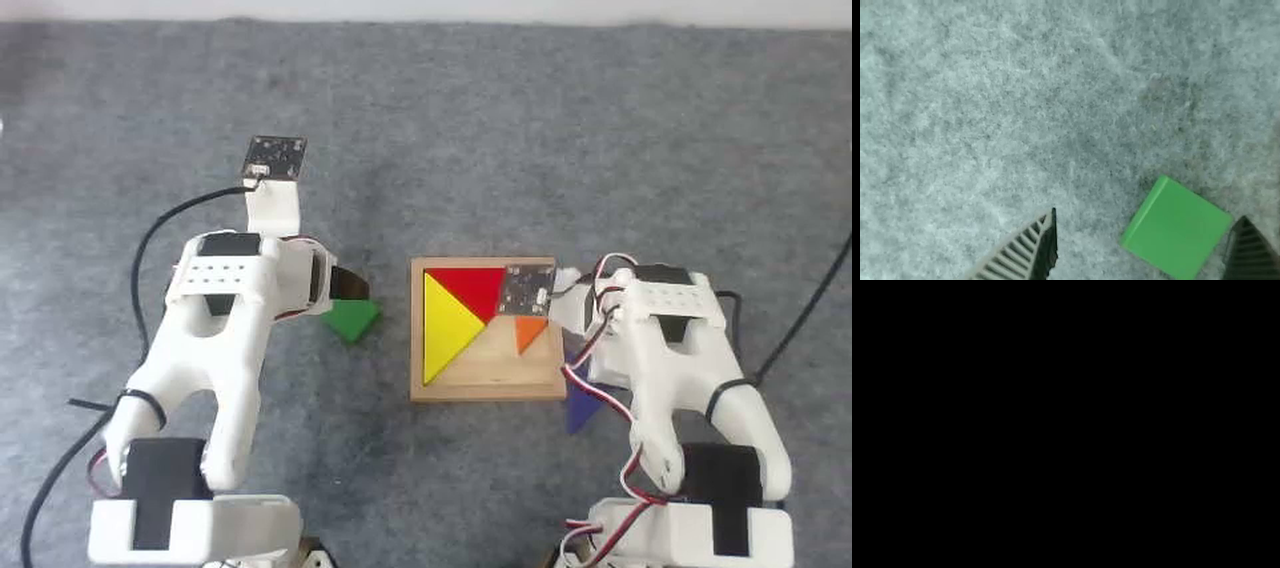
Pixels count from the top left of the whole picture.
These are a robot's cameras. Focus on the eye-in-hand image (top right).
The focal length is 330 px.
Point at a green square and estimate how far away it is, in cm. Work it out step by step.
Position in the image: (1177, 228)
Edge pixels: (1139, 207), (1211, 252)
Span in pixels = √((1211 − 1139)² + (252 − 207)²) = 85 px
True span ≈ 3.4 cm
Depth = focal length × true span ÷ span in pixels = 330 × 3.4 ÷ 85 = 13.2 cm
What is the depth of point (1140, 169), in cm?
13.3
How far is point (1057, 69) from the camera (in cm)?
12.7
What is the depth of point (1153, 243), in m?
0.13
